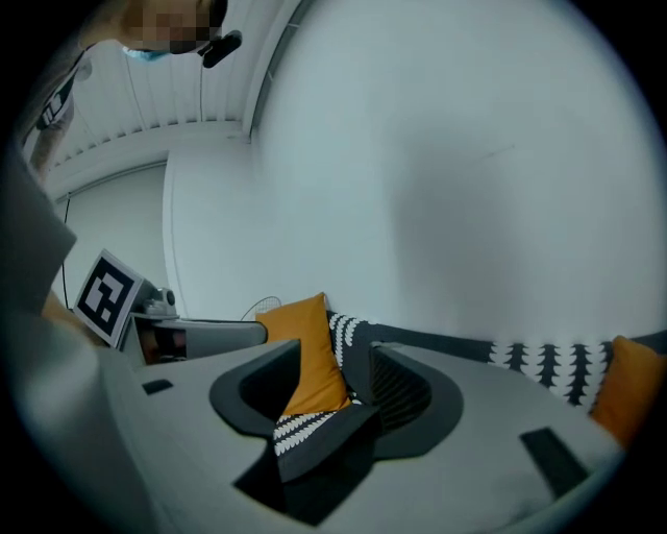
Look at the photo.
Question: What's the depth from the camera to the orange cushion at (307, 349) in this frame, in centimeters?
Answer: The depth is 57.0 cm.

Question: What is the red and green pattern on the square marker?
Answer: The square marker's pattern is black and white, not red and green.

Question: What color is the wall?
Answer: The wall is white.

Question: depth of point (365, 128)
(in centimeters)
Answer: Somewhere near 39.9 cm.

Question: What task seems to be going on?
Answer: Possibly handling or arranging cushions

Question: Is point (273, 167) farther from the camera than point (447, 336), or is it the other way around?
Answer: That would be point (273, 167).

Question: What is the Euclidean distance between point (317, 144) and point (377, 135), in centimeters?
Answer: 35.2 cm

